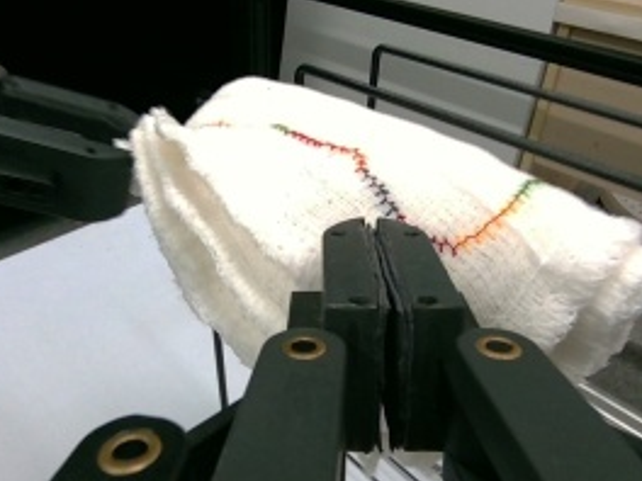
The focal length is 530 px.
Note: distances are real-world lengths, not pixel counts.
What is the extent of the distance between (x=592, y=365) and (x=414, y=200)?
4.7 cm

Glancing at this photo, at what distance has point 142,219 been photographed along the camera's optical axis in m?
0.581

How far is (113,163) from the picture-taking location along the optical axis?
0.139 meters

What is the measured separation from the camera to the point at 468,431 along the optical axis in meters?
0.069

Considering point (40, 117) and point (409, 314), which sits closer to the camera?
point (409, 314)

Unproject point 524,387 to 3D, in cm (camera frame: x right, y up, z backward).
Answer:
(2.4, -1.7, -6.1)

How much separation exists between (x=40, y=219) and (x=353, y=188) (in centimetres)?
175.6

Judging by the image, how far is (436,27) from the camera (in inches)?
41.03

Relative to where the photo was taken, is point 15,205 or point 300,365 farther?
point 15,205

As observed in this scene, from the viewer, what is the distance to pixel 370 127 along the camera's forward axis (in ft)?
0.471

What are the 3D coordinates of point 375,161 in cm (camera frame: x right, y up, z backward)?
(1.3, 1.9, -12.7)

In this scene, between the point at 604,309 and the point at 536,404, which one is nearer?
the point at 536,404

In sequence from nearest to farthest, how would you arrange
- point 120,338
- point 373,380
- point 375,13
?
point 373,380
point 120,338
point 375,13

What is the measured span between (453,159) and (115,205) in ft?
0.301

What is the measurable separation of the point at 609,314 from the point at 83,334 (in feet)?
1.435

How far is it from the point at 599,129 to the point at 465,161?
1298mm

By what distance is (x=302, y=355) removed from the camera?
68 millimetres

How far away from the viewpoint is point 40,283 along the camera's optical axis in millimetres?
492

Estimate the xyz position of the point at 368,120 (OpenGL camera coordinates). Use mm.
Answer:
(13, 34, -149)

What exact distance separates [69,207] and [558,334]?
123 mm

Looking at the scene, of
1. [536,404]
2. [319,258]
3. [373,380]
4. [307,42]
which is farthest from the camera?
[307,42]

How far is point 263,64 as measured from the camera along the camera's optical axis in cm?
145.1

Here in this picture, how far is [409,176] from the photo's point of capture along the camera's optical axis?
4.73 inches
